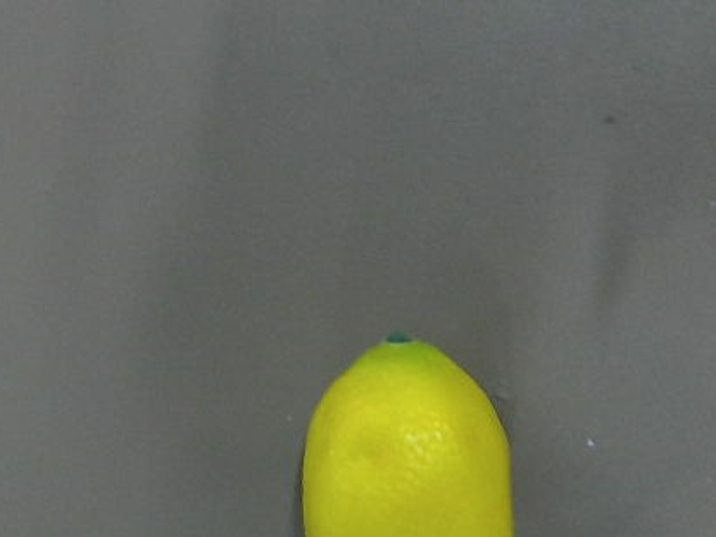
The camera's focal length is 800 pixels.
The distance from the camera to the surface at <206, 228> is 0.274 m.
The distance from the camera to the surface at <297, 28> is 0.261 m.
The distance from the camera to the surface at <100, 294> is 0.284 m.
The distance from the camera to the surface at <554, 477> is 0.262 m.
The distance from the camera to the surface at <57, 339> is 0.289 m.
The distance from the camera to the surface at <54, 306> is 0.288 m.
